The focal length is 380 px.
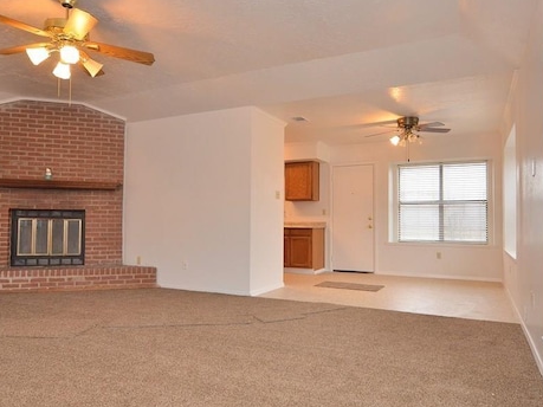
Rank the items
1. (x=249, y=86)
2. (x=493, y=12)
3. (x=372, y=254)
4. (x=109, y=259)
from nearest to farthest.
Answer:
(x=493, y=12), (x=249, y=86), (x=109, y=259), (x=372, y=254)

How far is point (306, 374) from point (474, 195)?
4.99m

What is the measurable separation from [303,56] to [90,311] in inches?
125

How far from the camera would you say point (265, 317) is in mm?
3490

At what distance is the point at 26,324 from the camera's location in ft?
10.7

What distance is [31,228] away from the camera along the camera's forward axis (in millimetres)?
5181

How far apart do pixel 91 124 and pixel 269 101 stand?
8.63 ft

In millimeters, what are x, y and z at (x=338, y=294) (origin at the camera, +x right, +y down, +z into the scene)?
(833, 1116, 4663)

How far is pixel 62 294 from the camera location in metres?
4.70

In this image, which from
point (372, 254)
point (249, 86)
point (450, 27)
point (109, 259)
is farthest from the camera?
point (372, 254)

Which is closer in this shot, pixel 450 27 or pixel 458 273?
pixel 450 27

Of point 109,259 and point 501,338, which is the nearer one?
point 501,338

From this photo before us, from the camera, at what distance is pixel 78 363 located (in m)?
2.34

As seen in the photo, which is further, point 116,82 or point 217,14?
point 116,82

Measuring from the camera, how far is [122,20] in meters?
3.10

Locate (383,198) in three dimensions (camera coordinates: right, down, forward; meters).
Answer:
(1.94, -0.09, 6.56)

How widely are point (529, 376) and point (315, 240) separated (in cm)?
467

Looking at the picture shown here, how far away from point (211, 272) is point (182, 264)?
47 cm

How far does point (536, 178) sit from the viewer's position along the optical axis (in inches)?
92.5

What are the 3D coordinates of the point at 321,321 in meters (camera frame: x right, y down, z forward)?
(0.44, 1.04, 3.33)

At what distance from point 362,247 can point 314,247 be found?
2.82ft

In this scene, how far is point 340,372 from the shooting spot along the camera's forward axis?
85.8 inches

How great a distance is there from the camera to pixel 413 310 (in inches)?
148
